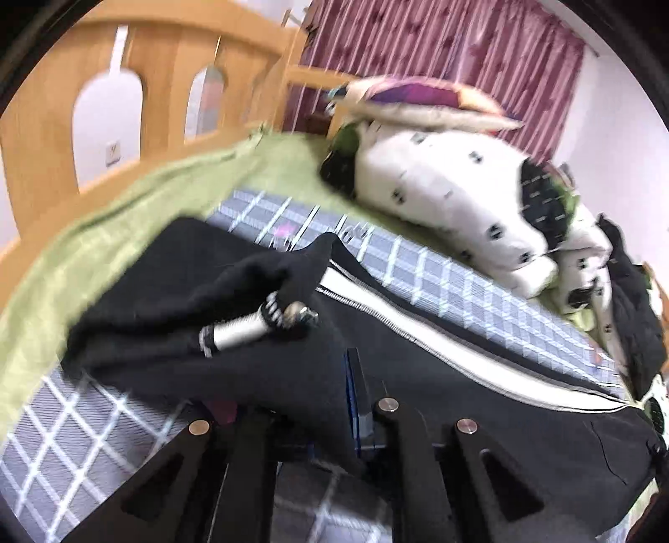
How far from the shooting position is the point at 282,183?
17.71 inches

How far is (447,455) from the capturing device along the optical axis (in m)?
0.061

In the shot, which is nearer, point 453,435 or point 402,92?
point 453,435

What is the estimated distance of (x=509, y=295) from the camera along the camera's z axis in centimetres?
36.2

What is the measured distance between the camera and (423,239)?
42.4cm

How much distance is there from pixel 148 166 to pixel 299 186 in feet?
0.941

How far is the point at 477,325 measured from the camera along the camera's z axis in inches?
11.98

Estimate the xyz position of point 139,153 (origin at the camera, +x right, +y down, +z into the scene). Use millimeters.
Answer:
(-317, -226, 291)

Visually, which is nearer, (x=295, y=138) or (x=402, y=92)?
(x=402, y=92)

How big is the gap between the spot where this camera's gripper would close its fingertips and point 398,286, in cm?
20.2

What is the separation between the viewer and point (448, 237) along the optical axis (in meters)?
0.402

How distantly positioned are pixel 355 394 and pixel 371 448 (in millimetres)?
23

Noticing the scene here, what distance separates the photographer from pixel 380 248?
34.6 cm

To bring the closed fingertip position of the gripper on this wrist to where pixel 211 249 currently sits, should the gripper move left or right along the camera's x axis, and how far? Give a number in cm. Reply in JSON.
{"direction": "left", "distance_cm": 12.3}

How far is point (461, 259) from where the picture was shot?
424 millimetres

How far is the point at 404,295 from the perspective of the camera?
303mm

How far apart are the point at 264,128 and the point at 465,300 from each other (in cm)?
71.6

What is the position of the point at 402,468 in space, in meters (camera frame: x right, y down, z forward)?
(0.018, 0.045, 0.051)

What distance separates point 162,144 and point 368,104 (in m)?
0.370

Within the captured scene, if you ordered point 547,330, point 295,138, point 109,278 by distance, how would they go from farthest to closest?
point 295,138 > point 547,330 > point 109,278

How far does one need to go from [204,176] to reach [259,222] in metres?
0.183

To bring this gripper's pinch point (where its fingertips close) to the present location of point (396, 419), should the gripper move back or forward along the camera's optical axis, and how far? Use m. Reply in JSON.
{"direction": "back", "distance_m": 0.060}

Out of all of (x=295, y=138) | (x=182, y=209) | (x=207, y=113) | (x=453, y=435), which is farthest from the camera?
(x=295, y=138)

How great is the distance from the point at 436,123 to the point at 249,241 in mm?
370

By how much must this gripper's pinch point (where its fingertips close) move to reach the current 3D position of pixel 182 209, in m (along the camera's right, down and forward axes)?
(-0.207, -0.147, 0.173)

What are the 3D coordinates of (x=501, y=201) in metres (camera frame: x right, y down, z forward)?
(0.269, -0.139, 0.322)

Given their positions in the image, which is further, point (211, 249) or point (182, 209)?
point (182, 209)
